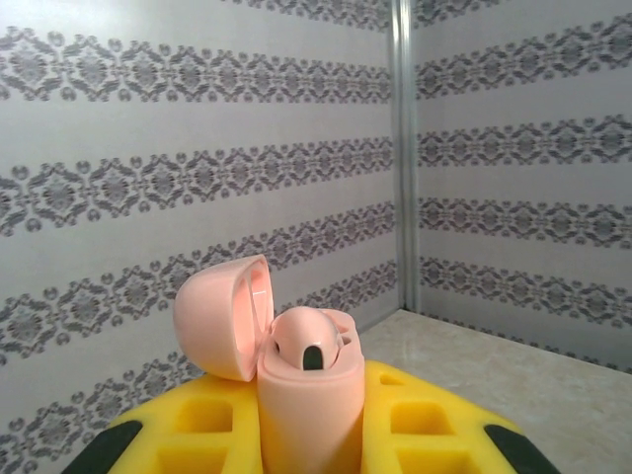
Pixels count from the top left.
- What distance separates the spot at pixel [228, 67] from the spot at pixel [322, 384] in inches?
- ~22.3in
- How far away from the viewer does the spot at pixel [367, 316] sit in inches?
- ~32.8in
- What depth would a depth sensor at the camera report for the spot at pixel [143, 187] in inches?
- ~19.2in
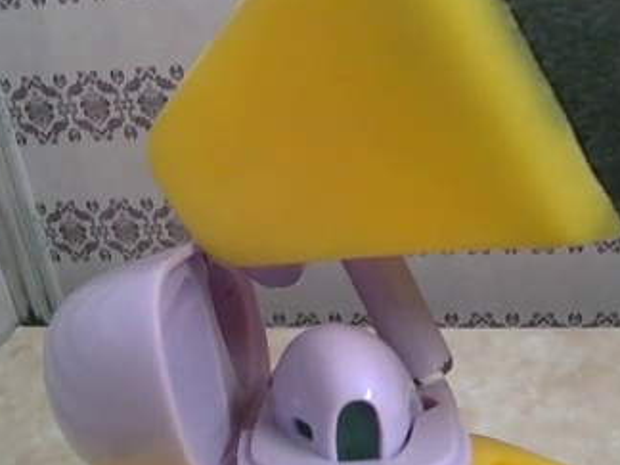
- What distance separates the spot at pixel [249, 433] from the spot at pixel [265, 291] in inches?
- ~28.2in
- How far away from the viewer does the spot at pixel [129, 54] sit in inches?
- ~27.5in
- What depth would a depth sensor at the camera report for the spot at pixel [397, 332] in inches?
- ~3.2in
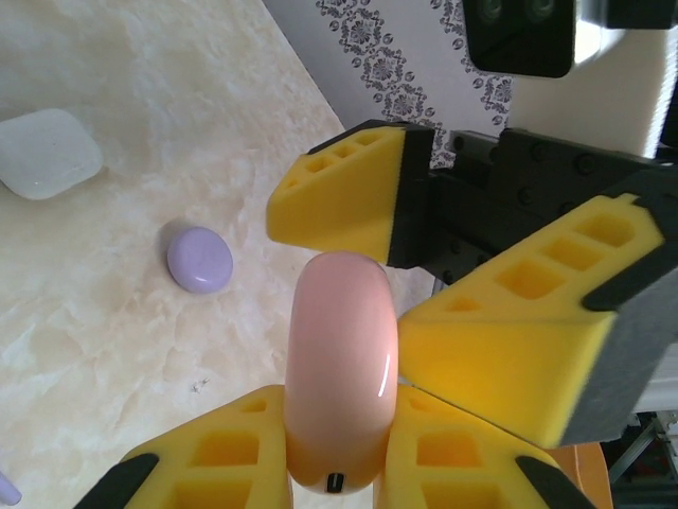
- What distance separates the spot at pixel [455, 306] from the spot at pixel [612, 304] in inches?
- ~1.1in
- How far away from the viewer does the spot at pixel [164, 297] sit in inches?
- ~10.9in
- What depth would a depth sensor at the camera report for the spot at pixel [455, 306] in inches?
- ~3.3in
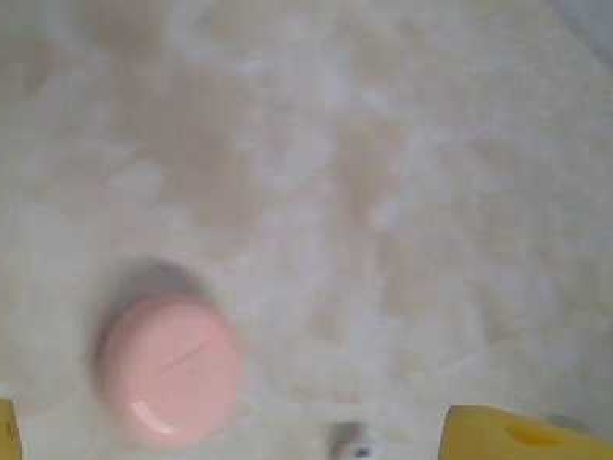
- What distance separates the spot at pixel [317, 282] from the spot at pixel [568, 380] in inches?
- ~8.9in
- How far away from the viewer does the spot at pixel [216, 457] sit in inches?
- ~8.8in
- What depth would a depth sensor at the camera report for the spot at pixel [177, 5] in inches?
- ~9.2in
